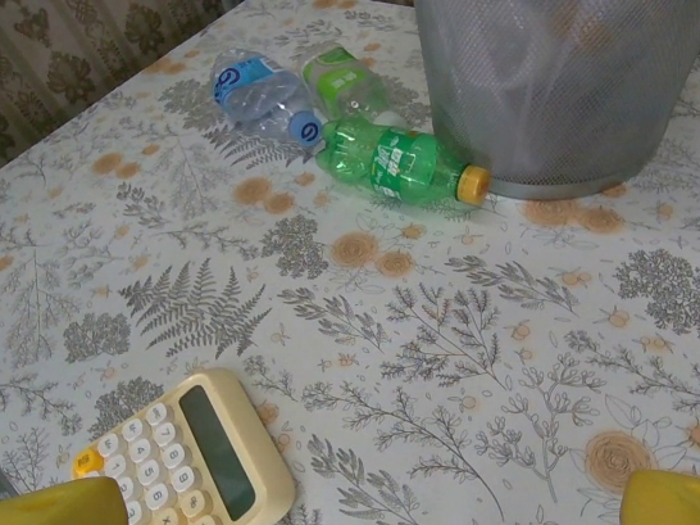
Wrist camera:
Q: With only rightward moves allowed in the camera's view, which of the calculator or the green bottle at (399, 163) should be moved to close the gap between them?
A: the calculator
Q: If this shot were displayed unmirrored, unlike a selfie preview, is the green bottle at (399, 163) on the right or left of the calculator?
A: right
